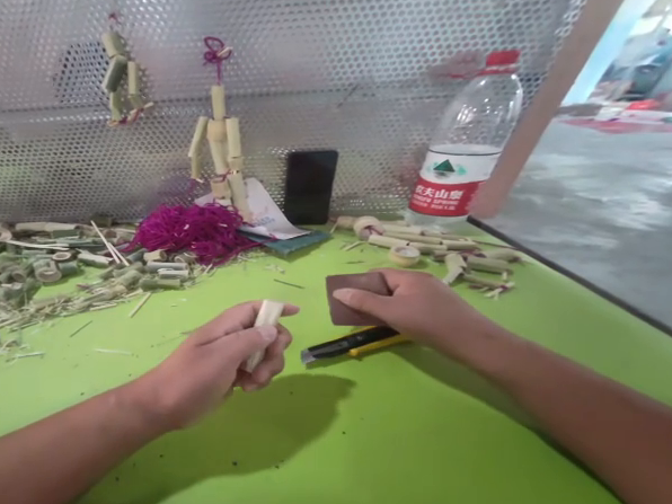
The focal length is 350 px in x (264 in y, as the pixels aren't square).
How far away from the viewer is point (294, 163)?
627 mm

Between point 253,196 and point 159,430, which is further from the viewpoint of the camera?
point 253,196

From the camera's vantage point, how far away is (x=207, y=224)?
0.521 metres

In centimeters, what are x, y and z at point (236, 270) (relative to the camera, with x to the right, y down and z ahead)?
(-13.9, 3.5, 51.3)

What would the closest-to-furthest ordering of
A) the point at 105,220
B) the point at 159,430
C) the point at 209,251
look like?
the point at 159,430, the point at 209,251, the point at 105,220

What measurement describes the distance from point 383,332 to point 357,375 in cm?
6.5

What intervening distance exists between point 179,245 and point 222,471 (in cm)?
37.0

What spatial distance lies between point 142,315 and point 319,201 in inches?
16.49

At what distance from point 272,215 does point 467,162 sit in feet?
0.977

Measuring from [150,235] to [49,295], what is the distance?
0.189 metres

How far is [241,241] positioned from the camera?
0.561 m

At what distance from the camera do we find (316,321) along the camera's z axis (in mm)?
439

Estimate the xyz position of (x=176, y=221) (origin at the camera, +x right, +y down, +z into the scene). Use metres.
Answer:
(-0.227, -0.064, 0.493)

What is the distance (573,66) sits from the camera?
209.0 centimetres

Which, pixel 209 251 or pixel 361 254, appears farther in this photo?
pixel 361 254

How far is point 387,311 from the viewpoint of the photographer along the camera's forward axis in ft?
1.174

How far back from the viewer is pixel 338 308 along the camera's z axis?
0.392 meters

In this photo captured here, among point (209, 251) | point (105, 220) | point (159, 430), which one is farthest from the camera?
point (105, 220)

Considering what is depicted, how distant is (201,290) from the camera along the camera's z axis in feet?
1.484

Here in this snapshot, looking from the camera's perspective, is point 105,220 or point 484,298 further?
point 105,220

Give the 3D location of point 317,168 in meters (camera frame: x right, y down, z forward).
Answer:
(-0.031, -0.189, 0.644)

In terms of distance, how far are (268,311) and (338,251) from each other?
0.342 meters

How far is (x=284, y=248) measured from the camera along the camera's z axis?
56.2cm
